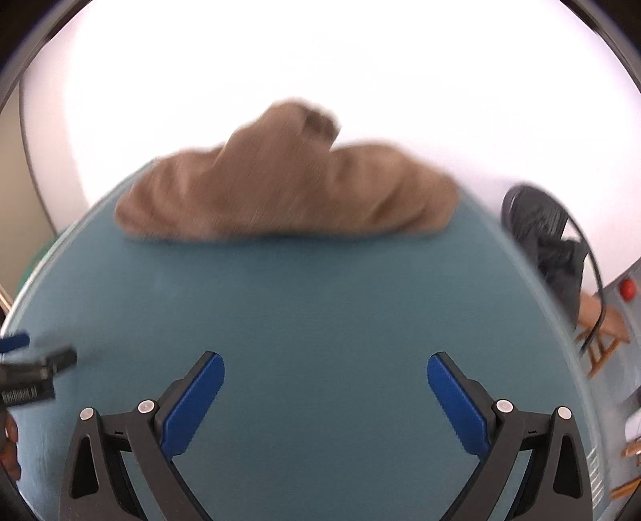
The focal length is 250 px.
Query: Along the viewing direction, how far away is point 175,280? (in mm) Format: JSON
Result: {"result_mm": 203}
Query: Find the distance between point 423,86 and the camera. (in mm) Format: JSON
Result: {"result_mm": 408}
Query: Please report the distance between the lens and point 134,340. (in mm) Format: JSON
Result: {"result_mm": 156}
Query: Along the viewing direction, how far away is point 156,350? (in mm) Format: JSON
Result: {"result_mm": 156}
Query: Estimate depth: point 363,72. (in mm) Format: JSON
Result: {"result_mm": 398}
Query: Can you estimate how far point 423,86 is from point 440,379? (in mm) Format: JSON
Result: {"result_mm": 612}
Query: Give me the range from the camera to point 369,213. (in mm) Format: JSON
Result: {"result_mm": 244}
